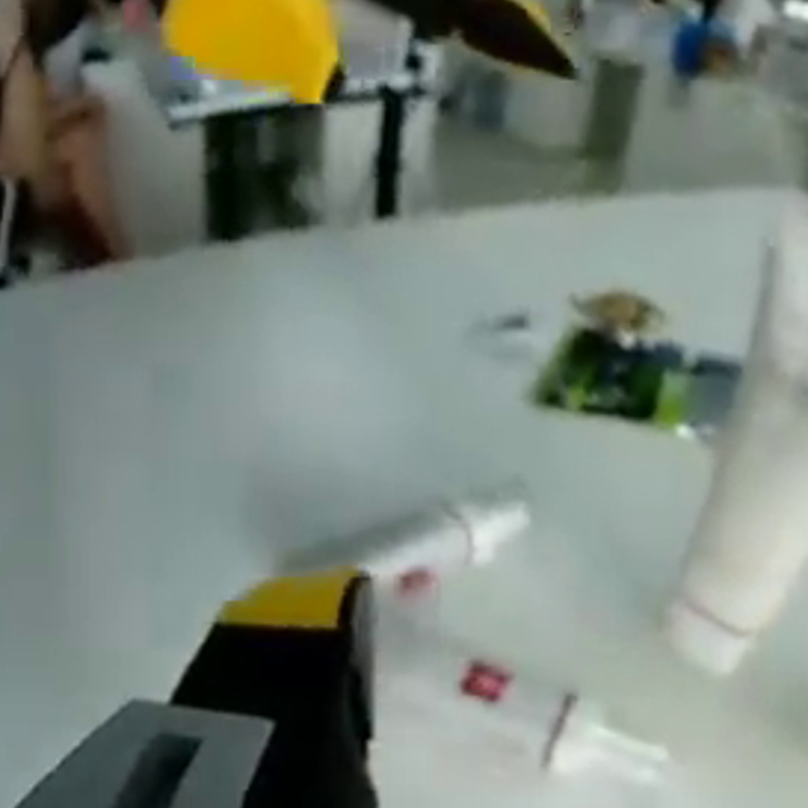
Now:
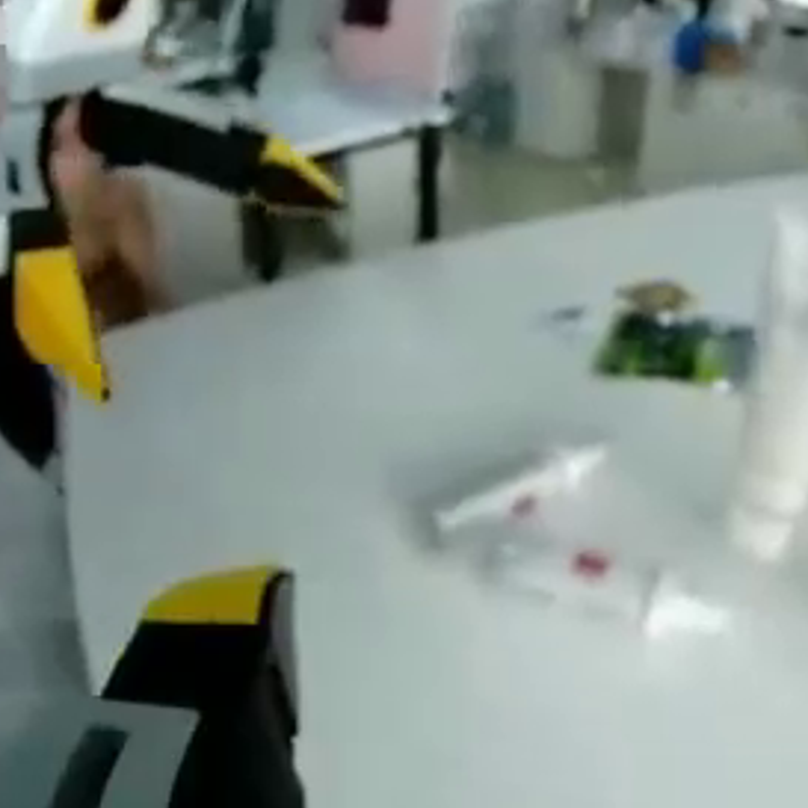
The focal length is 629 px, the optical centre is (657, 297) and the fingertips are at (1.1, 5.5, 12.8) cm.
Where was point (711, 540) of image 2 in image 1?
[649, 643]
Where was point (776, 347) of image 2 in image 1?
[763, 395]
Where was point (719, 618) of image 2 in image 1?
[649, 764]
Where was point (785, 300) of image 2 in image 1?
[783, 333]
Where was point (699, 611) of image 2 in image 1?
[623, 752]
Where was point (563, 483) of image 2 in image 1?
[469, 555]
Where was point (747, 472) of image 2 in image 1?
[703, 563]
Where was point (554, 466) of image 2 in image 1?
[460, 529]
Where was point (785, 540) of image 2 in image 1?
[743, 658]
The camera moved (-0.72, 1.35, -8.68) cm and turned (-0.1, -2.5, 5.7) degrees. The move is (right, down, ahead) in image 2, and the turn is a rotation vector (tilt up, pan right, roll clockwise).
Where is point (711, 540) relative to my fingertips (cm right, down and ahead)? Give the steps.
Same point in image 1: (649, 643)
Lens distortion: too large to triangulate
Estimated depth ≈ 32.8 cm
Right of the camera ≈ 3.0 cm
Down from the camera ≈ 13.4 cm
Offset = (right, down, depth) - fingertips = (3.0, 13.4, 32.8) - (1.1, 5.5, 12.8) = (1.9, 7.9, 20.0) cm
Is that point where the fingertips would close? no
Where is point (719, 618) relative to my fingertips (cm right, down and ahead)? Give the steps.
Same point in image 1: (649, 764)
Lens distortion: too large to triangulate
Estimated depth ≈ 26.1 cm
Right of the camera ≈ 2.8 cm
Down from the camera ≈ 14.7 cm
Offset = (right, down, depth) - fingertips = (2.8, 14.7, 26.1) - (1.1, 5.5, 12.8) = (1.7, 9.2, 13.3) cm
Is that point where the fingertips would close? no
